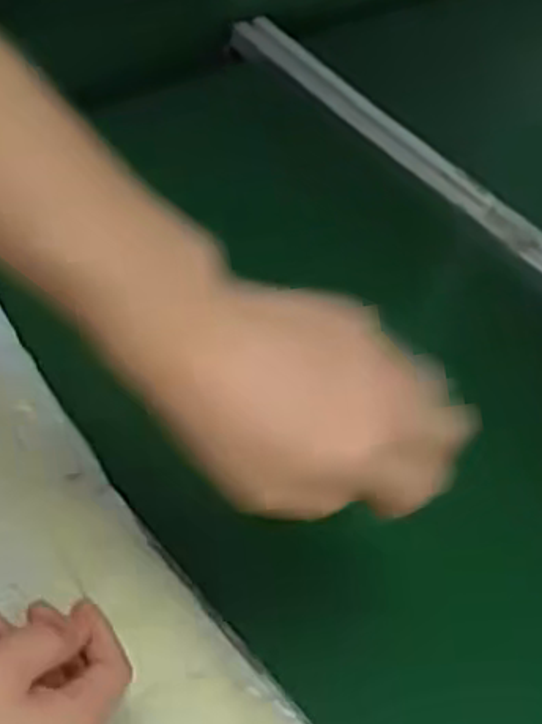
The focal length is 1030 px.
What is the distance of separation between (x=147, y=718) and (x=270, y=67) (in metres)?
0.660

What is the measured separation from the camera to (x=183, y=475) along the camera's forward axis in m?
0.832

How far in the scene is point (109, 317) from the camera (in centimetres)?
38.2

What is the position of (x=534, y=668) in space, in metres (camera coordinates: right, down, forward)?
(0.192, 0.226, 0.777)

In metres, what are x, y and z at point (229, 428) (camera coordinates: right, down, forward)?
(-0.017, 0.026, 0.399)

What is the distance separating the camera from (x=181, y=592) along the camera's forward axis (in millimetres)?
562

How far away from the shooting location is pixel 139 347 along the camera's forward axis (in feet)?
1.274

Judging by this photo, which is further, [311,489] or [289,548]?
[289,548]

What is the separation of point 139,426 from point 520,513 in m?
0.298

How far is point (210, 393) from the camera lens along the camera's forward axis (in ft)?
1.299

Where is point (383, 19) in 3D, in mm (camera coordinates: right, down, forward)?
(111, -346, 1105)

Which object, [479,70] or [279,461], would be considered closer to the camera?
[279,461]

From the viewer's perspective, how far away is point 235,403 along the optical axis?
39.8cm

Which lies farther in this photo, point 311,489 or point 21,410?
point 21,410

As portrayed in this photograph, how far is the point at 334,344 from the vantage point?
0.425 metres

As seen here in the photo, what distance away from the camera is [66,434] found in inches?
24.20

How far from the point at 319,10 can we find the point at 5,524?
74.1cm

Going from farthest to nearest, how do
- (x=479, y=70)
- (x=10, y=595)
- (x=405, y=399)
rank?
(x=479, y=70) → (x=10, y=595) → (x=405, y=399)

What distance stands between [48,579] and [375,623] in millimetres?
346

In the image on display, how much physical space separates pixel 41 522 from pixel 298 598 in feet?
1.028

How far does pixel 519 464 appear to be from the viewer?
0.817m

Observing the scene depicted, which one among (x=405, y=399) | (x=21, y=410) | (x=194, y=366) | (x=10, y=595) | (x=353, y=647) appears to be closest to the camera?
(x=194, y=366)

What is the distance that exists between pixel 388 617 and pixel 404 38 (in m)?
0.612
